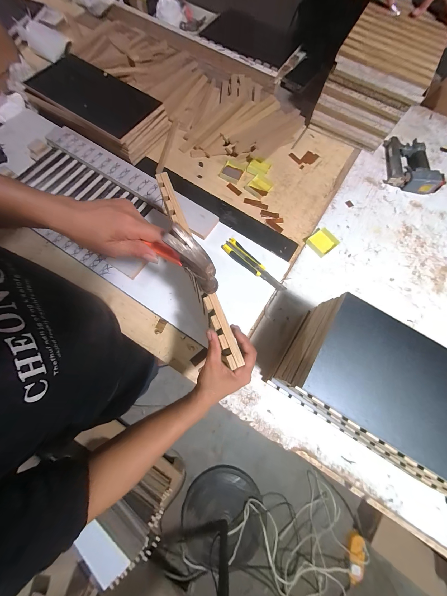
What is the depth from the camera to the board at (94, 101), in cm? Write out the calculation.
Edges: (25, 81), (163, 111)
Real size across the view ≈ 40.0 cm
Size in the image = √((163 - 25)² + (111 - 81)²) = 141 px
Focal length ≈ 200 px
Distance from the camera = focal length × real size / size in the image = 200 × 40.0 / 141 = 56.7 cm
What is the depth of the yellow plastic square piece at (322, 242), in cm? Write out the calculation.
Edges: (313, 232), (331, 250)
Real size across the view ≈ 7.1 cm
Size in the image = √((331 - 313)² + (250 - 232)²) = 25 px
Distance from the camera = focal length × real size / size in the image = 200 × 7.1 / 25 = 56.8 cm
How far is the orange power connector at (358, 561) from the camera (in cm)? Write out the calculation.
Edges: (355, 531), (355, 584)
Real size across the view ≈ 25.1 cm
Size in the image = 584 - 531 = 53 px
Distance from the camera = focal length × real size / size in the image = 200 × 25.1 / 53 = 94.7 cm
